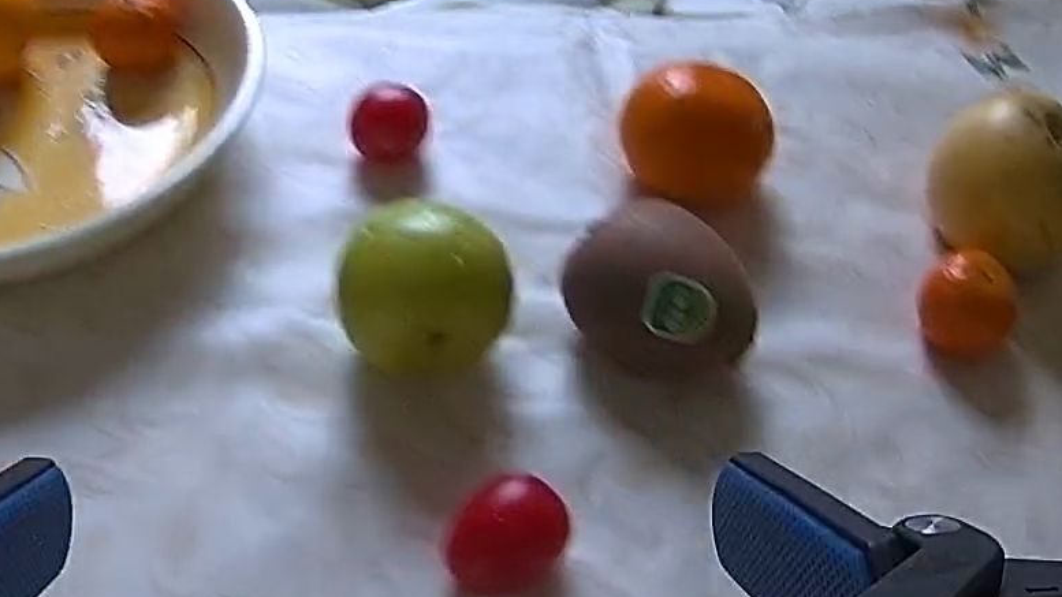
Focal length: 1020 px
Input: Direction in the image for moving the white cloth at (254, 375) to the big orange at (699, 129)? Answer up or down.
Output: Up.
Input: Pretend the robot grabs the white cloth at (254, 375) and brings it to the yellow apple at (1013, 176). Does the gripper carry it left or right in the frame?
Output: Right.
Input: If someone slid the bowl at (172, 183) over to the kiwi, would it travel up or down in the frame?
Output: Down.
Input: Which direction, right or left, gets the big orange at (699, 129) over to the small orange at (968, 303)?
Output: Right.
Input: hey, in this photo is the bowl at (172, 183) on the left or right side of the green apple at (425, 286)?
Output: Left.
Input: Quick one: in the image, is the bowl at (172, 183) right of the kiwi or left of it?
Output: Left.
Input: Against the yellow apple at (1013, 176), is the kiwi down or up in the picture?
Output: Down.
